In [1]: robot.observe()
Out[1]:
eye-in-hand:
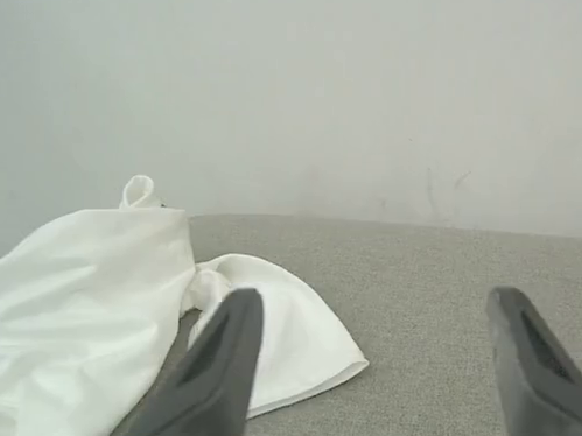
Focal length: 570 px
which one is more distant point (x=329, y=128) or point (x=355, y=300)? point (x=329, y=128)
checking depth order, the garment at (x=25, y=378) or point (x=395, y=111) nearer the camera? the garment at (x=25, y=378)
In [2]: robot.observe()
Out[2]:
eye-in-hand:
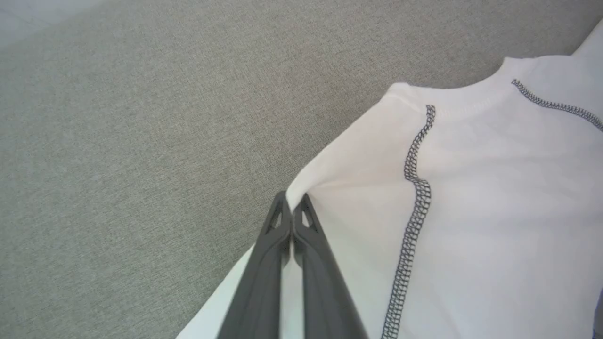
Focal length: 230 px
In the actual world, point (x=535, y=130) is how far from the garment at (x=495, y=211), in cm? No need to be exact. 8 cm
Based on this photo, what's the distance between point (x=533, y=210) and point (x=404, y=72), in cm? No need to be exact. 13 cm
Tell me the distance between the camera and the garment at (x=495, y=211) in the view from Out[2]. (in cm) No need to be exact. 15 cm
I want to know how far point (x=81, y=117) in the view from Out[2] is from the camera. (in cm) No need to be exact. 18 cm
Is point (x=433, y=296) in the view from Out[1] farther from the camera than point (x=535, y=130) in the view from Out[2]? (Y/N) Y
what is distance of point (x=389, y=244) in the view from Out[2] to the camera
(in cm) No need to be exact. 14 cm
